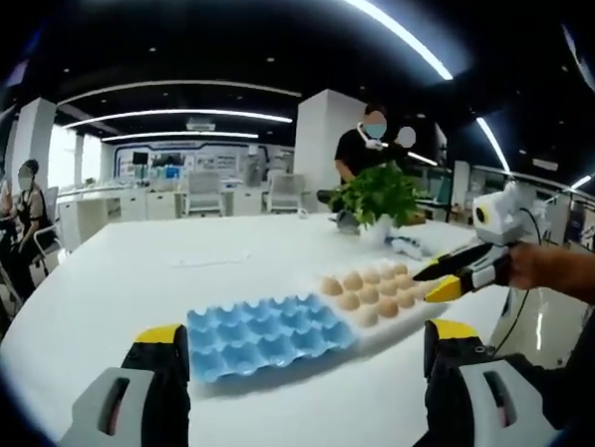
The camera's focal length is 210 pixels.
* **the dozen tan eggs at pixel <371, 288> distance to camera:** 15.0 inches.
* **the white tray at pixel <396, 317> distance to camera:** 12.5 inches.
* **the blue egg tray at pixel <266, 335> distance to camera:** 10.9 inches.
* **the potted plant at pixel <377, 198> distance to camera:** 29.0 inches.
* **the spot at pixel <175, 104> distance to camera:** 143.2 inches.
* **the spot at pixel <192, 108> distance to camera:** 158.4 inches.
